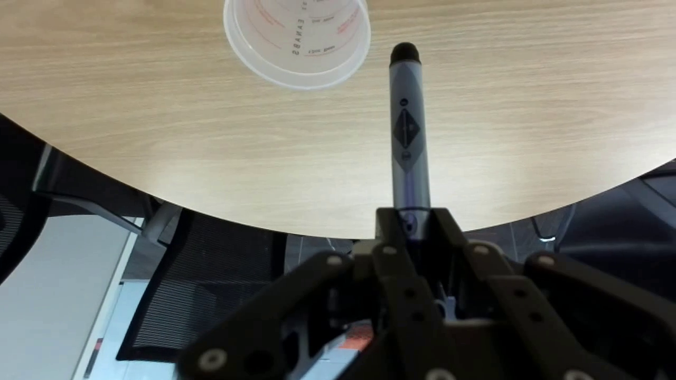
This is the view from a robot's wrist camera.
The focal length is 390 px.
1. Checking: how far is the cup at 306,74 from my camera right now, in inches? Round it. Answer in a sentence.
From the viewpoint of this photo, the cup at 306,74 is 11 inches away.
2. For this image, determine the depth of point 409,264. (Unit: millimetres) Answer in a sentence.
Point 409,264 lies at roughly 119 millimetres from the camera.
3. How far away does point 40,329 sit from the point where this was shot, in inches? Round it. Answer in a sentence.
Point 40,329 is at a depth of 74 inches.
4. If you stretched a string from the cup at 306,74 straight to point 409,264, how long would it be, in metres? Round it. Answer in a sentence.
The cup at 306,74 and point 409,264 sit about 0.20 metres from each other.
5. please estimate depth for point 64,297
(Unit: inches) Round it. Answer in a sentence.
Along the camera's viewing axis, point 64,297 is 79 inches out.
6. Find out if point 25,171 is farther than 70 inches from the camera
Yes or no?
No.
